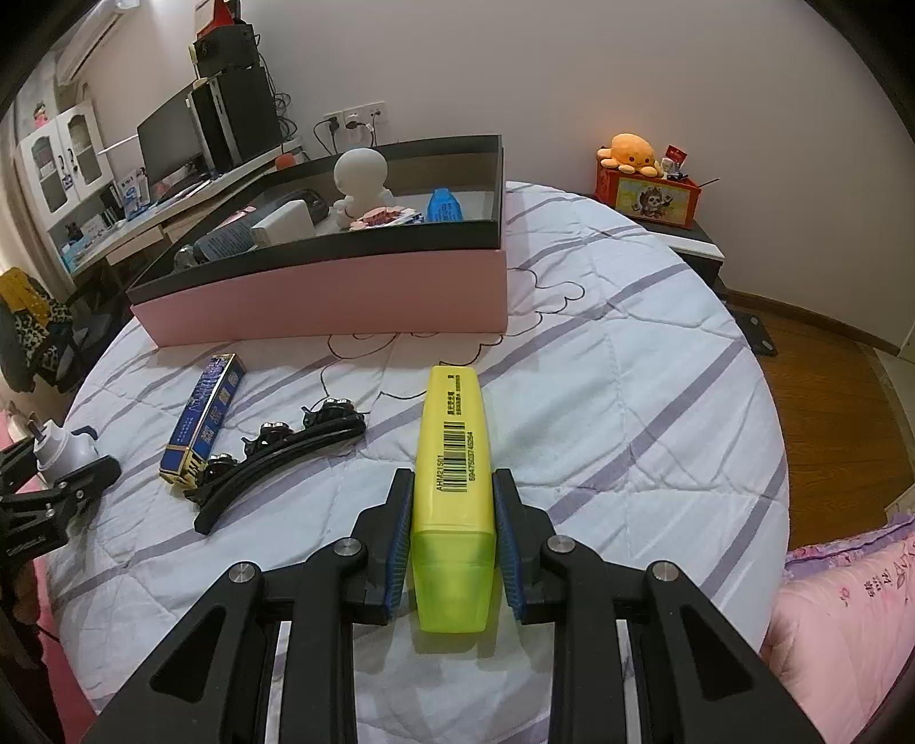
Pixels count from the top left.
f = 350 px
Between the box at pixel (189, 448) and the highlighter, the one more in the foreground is the highlighter.
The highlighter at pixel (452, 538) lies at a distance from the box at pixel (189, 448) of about 13.4 centimeters.
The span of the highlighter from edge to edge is 2.3 centimeters.
